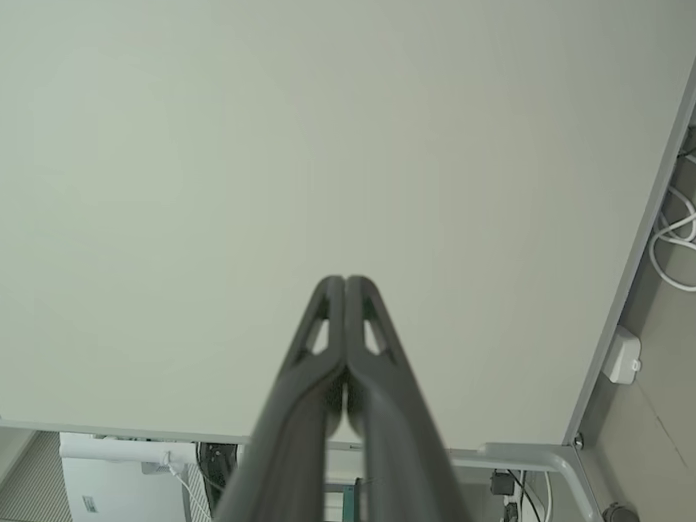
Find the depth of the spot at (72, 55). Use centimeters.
63.2

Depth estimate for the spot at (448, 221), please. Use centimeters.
73.3

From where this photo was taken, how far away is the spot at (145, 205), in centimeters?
73.3

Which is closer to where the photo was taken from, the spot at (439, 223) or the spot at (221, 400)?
spot at (439, 223)

